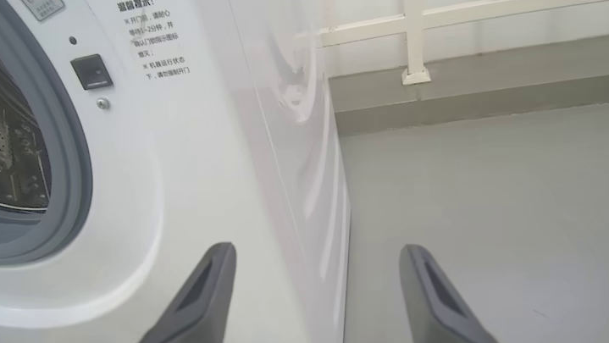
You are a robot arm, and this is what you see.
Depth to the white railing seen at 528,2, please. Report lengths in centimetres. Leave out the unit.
92

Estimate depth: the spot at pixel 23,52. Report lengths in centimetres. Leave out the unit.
27

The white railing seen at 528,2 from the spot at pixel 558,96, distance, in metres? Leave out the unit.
0.23

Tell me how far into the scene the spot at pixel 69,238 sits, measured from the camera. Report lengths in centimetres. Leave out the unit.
37

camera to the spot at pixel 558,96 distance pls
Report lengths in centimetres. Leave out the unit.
98

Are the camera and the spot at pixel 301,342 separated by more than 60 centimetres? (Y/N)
N

